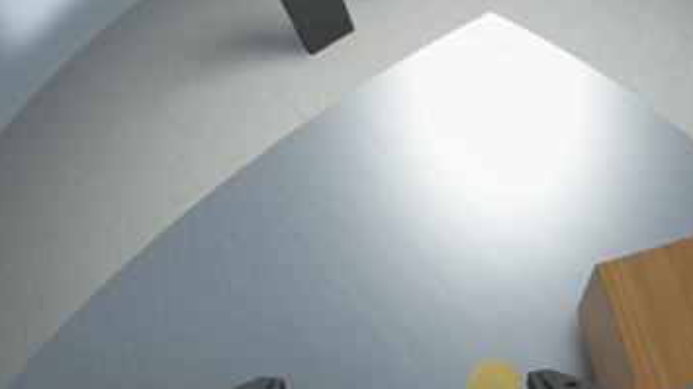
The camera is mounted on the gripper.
Input: Along the approach axis only, how far from the fingertips to the block?
A) 29 mm B) 18 mm
Output: A
Input: Along the approach axis only, how far from the fingertips to the coin?
A) 27 mm B) 72 mm C) 44 mm D) 116 mm
Output: B
Input: Along the approach axis only, how far from the fingertips to the surface at (572, 186)?
A) 29 mm B) 138 mm C) 64 mm
Output: B
Input: Along the approach axis only, how far from the fingertips to the surface at (118, 300)?
A) 77 mm B) 164 mm
Output: B
Input: Along the approach axis only, how far from the fingertips to the surface at (484, 206)?
A) 73 mm B) 142 mm
Output: B
Input: Calculate the tool-frame translation, excluding approach, that aligns the gripper with the coin.
A) right: 41 mm, up: 52 mm B) left: 41 mm, down: 52 mm C) right: 41 mm, down: 52 mm D) left: 41 mm, up: 52 mm
Output: C
Input: Alignment to the block, two components please: lateral and vertical.
A) right: 94 mm, up: 0 mm B) left: 94 mm, up: 0 mm
Output: A
